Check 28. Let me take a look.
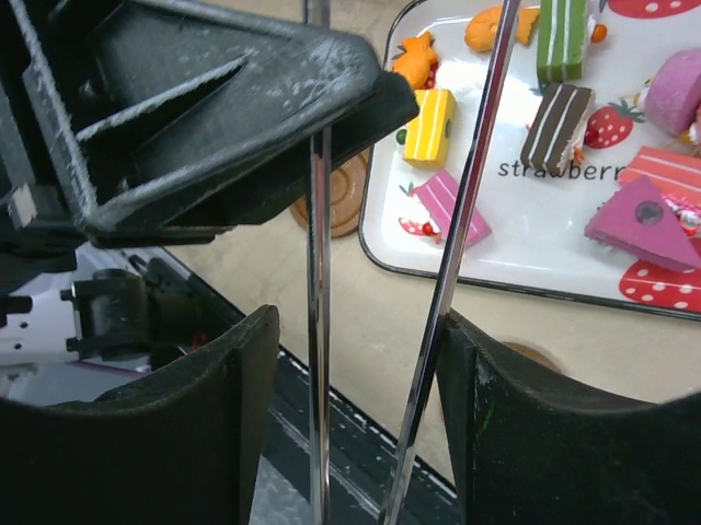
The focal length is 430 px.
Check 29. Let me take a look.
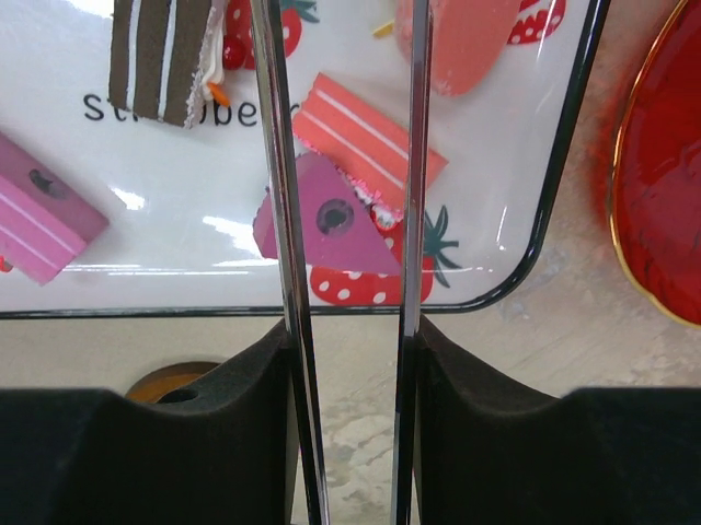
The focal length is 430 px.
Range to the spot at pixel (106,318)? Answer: ~243mm
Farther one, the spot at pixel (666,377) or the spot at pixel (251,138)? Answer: the spot at pixel (666,377)
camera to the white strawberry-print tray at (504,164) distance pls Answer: ~230mm
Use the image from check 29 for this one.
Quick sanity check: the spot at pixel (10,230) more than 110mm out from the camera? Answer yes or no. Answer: yes
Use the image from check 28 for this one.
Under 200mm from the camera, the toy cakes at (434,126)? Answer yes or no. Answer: no
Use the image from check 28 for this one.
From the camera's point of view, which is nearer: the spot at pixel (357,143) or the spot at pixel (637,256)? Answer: the spot at pixel (357,143)
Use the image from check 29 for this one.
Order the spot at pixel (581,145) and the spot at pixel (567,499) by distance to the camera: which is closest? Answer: the spot at pixel (567,499)
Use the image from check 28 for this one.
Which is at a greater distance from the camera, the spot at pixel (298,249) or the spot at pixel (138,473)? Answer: the spot at pixel (298,249)
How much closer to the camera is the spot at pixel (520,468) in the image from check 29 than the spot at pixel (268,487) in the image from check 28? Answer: 418mm
